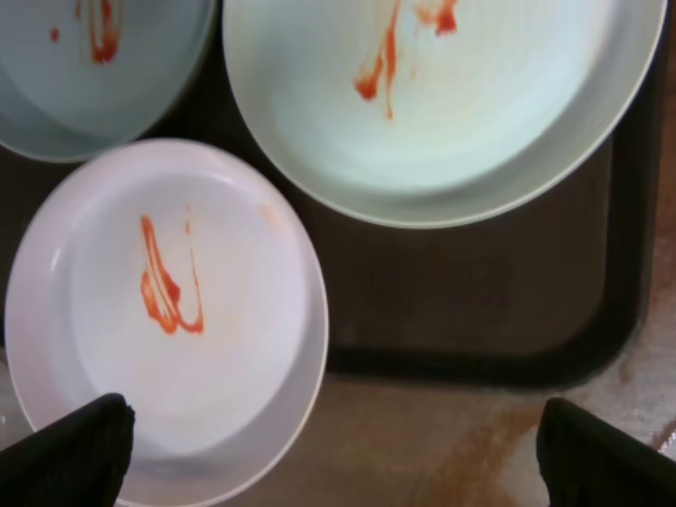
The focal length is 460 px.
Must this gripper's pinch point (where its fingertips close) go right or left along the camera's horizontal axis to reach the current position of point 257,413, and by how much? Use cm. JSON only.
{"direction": "left", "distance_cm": 4.2}

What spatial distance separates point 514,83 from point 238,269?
16.3 centimetres

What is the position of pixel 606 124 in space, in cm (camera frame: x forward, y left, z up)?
(18.6, -10.9, 5.2)

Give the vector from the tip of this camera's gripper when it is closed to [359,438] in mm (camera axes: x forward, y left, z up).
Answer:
(150, -13, -65)

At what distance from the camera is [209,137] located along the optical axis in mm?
250

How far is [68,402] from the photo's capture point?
0.26 meters

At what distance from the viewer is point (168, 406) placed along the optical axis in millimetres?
258

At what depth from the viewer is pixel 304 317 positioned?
231mm

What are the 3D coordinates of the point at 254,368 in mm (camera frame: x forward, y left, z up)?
(244, 45, -62)

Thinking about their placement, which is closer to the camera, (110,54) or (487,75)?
(487,75)

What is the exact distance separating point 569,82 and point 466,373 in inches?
5.68

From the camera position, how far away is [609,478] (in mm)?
72

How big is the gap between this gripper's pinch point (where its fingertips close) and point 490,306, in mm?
150

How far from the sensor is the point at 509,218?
8.62 inches

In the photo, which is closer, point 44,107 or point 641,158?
point 641,158

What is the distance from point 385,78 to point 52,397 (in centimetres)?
25.3

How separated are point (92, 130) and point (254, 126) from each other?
116mm

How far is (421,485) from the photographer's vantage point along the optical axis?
0.24 m

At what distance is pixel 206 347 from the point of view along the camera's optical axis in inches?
9.85

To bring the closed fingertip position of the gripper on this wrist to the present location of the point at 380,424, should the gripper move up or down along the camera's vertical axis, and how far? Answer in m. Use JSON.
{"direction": "down", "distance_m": 0.056}

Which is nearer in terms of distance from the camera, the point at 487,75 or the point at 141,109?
the point at 487,75

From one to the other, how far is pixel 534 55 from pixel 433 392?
0.551ft

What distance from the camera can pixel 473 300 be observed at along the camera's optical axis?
0.23 meters

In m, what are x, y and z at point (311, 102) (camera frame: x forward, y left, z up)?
(0.230, 0.013, 0.076)
